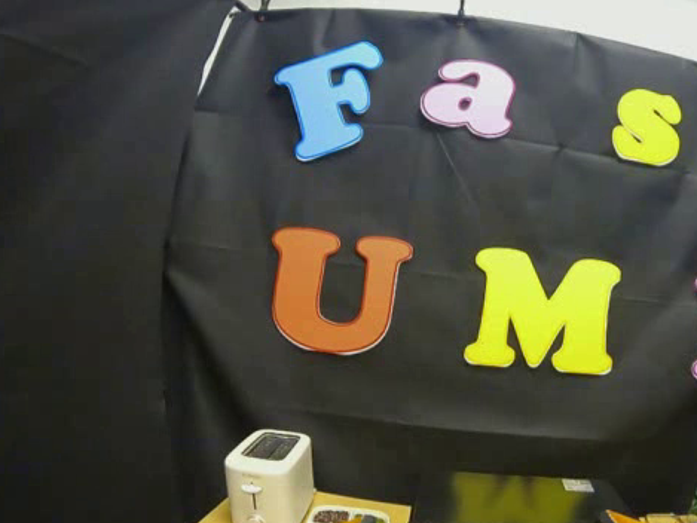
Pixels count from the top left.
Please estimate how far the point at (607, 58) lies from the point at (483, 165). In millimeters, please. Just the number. 517
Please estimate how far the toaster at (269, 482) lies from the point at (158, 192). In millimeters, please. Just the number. 739
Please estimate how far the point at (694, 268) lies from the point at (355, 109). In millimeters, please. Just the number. 945
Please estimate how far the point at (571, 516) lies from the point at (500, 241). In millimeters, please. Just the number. 695
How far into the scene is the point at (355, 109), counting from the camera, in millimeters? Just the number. 1140
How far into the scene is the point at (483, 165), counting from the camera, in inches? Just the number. 42.1
